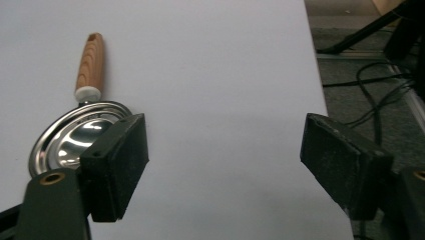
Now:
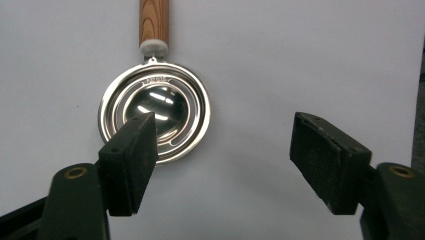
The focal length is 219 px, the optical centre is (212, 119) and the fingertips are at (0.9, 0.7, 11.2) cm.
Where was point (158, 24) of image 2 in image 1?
[90, 76]
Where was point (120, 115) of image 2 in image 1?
[54, 152]
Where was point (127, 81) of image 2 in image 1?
[62, 124]
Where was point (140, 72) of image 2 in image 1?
[74, 115]
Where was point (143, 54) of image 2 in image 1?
[78, 101]
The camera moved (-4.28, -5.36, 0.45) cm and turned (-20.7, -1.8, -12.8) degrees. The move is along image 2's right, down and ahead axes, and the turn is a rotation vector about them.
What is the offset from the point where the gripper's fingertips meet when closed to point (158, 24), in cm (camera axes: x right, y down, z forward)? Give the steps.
Same point in image 1: (90, 76)
Lens distortion: small
Corrected for the turn = (90, 76) rotated by (20.7, 1.8, 12.8) degrees = (102, -46)
Disparity in y = -46 − 24 = -70 px
Pixels from centre = -46 − 119 = -165 px
Depth = (focal length × move down − pixels from centre × move ahead) ÷ disparity = (219 × (-5.36) − (-165) × 0.45) ÷ (-70) = (-1173.84 − (-74.25)) ÷ (-70) = -1099.59 ÷ (-70) = 15.7 cm
Right of the camera = (x − centre x) × depth ÷ focal length = (158 − 212) × 15.7 ÷ 219 = -3.9 cm
Down from the camera = (y − centre y) × depth ÷ focal length = (24 − 119) × 15.7 ÷ 219 = -6.8 cm
Offset = (right, down, depth) − fingertips = (-3.9, -6.8, 15.7) − (0.9, 0.7, 11.2) = (-4.8, -7.5, 4.5) cm
Between the fingers? no
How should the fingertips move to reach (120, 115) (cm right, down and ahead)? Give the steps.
Same point in image 1: (54, 152)
Lens distortion: small
Corrected for the turn = (54, 152) rotated by (20.7, 1.8, 12.8) degrees = (64, 36)
Disparity in y = 36 − 115 = -79 px
Pixels from centre = 36 − 119 = -83 px
Depth = (focal length × move down − pixels from centre × move ahead) ÷ disparity = (219 × (-5.36) − (-83) × 0.45) ÷ (-79) = (-1173.84 − (-37.35)) ÷ (-79) = -1136.49 ÷ (-79) = 14.4 cm
Right of the camera = (x − centre x) × depth ÷ focal length = (120 − 212) × 14.4 ÷ 219 = -6.0 cm
Down from the camera = (y − centre y) × depth ÷ focal length = (115 − 119) × 14.4 ÷ 219 = -0.3 cm
Offset = (right, down, depth) − fingertips = (-6.0, -0.3, 14.4) − (0.9, 0.7, 11.2) = (-6.9, -1.0, 3.2) cm
Between the fingers? no
